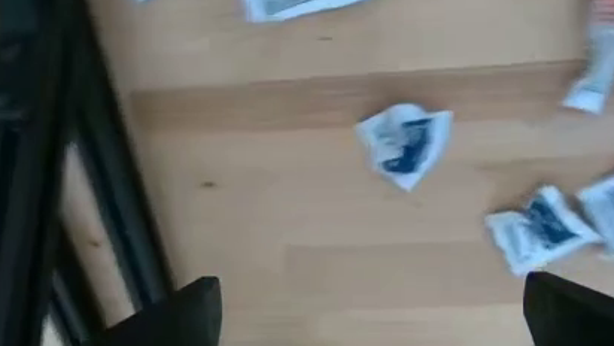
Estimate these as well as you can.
depth of the spot at pixel 322,225
In cm, please. Answer in JSON. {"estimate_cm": 26.0}
By how much does the camera's distance to the spot at pixel 239,321 exceed its distance to the spot at pixel 485,231 (cm)? Answer in JSON. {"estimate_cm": 4.5}
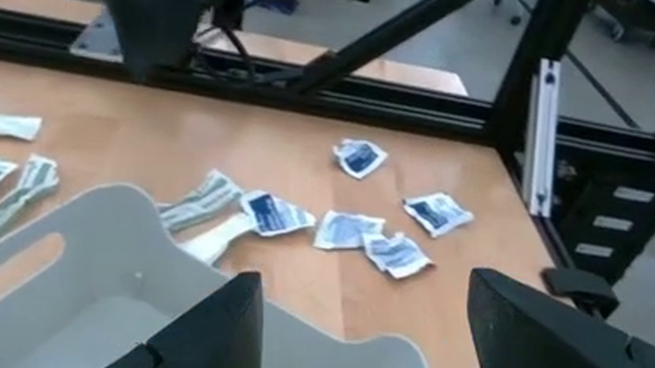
depth of the spot at pixel 488,223
In cm, please. Answer in JSON. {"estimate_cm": 48.5}
By how much does the camera's distance to the spot at pixel 325,76 exceed its distance to the spot at pixel 50,117 (cm)? Answer in JSON. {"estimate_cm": 8.6}
